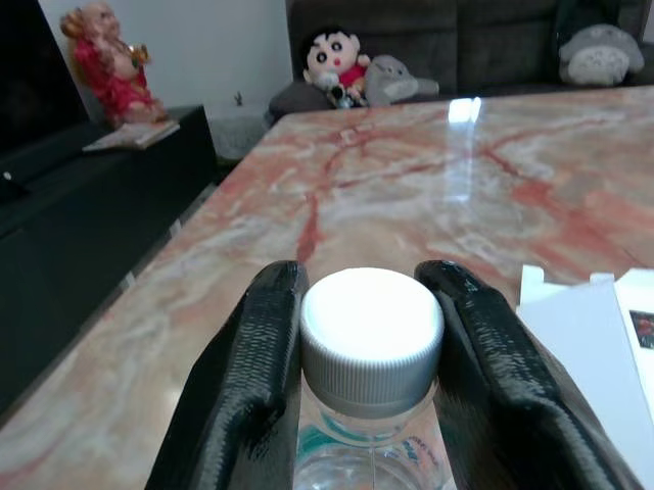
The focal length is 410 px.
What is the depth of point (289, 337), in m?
0.069
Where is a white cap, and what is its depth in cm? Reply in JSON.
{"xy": [371, 324], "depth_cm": 7.8}
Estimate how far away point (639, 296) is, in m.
0.225
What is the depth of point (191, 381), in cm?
6.4
